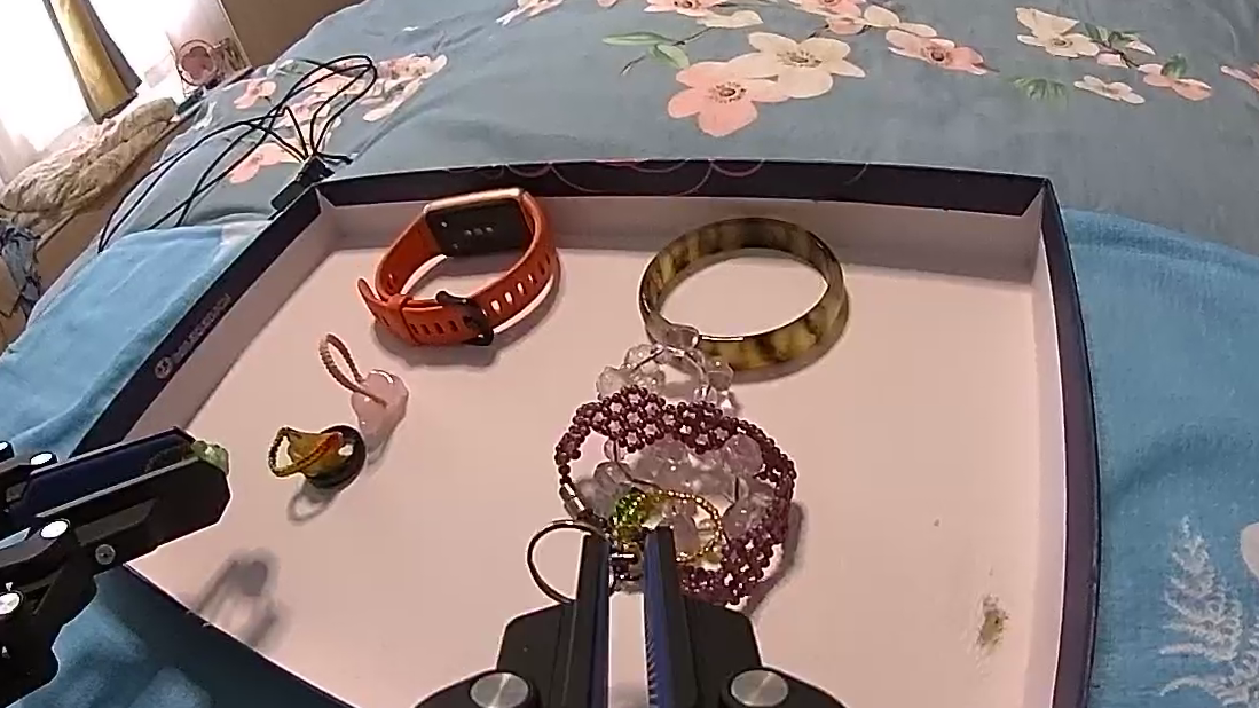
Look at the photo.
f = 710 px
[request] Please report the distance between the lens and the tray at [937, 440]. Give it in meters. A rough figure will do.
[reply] Approximately 0.16 m
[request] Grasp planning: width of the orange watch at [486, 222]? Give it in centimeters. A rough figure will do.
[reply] Approximately 7 cm
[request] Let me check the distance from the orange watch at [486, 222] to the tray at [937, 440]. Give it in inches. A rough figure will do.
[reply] Approximately 7 in
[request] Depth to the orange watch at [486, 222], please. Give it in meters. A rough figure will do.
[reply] Approximately 0.25 m
